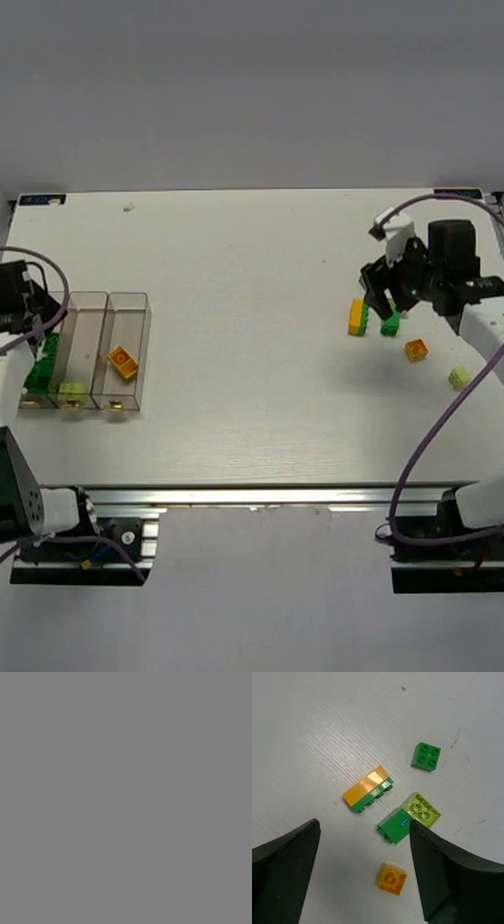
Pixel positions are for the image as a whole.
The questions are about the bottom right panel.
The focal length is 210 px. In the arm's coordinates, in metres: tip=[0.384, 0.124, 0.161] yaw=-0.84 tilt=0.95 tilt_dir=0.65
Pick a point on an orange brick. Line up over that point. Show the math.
Orange brick: pixel (392, 878)
Spot straight below the gripper: (356, 818)
Gap right in the image ~ 0.049 m
Gap up in the image ~ -0.082 m
Image right, in the arm's axes = (cos(yaw), sin(yaw)) = (cos(-0.84), sin(-0.84)) = (0.667, -0.745)
Image up, in the arm's axes = (-sin(yaw), cos(yaw)) = (0.745, 0.667)
Move = gap right * image right + gap up * image up = 0.049 * (0.667, -0.745) + (-0.082) * (0.745, 0.667) = (-0.028, -0.091) m
New position = tip + move = (0.384, 0.124) + (-0.028, -0.091) = (0.356, 0.033) m
Length of the move = sqrt((-0.028)**2 + (-0.091)**2) = 0.095 m
Lined up before the move (within 0.02 m)? 0.095 >= 0.02, so no
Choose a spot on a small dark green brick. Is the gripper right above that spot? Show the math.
Small dark green brick: pixel (425, 756)
Spot straight below the gripper: (356, 818)
Gap right in the image ~ 0.094 m
Gap up in the image ~ 0.087 m
Image right, in the arm's axes = (cos(yaw), sin(yaw)) = (cos(-0.84), sin(-0.84)) = (0.667, -0.745)
Image up, in the arm's axes = (-sin(yaw), cos(yaw)) = (0.745, 0.667)
Move = gap right * image right + gap up * image up = 0.094 * (0.667, -0.745) + 0.087 * (0.745, 0.667) = (0.128, -0.012) m
New position = tip + move = (0.384, 0.124) + (0.128, -0.012) = (0.512, 0.112) m
Length of the move = sqrt(0.128**2 + (-0.012)**2) = 0.129 m
Lined up (within 0.02 m)? 0.129 >= 0.02, so no
